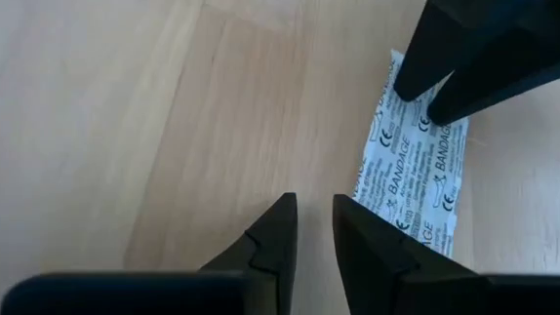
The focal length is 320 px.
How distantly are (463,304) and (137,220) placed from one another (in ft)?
0.29

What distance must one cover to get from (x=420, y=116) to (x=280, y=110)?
0.07 m

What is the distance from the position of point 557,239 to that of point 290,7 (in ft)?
0.60

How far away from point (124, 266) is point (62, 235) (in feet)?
0.06

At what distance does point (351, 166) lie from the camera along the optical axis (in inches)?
5.19

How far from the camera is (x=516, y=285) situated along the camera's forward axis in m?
0.04

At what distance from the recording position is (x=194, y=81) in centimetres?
11.7

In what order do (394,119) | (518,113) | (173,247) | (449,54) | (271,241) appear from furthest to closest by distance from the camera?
1. (518,113)
2. (394,119)
3. (449,54)
4. (173,247)
5. (271,241)

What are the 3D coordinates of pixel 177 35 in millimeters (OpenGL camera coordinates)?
(-39, 46, -119)

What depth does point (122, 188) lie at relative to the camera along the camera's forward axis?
0.10 meters

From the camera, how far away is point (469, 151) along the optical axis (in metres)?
0.16

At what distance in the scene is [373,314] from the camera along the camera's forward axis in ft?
0.24

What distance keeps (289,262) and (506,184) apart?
5.62 inches

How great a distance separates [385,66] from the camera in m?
0.15

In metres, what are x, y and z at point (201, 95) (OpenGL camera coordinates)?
(-0.029, 0.023, -0.117)

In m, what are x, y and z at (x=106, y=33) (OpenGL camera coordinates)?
(-0.060, 0.043, -0.110)

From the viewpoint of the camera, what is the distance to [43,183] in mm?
94

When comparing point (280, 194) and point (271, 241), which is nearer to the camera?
point (271, 241)

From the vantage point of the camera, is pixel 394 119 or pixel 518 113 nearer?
pixel 394 119

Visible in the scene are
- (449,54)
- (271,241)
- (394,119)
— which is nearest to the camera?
(271,241)

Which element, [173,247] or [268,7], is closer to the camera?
[173,247]

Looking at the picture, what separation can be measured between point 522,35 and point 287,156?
111 mm

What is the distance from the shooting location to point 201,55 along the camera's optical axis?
0.12 meters
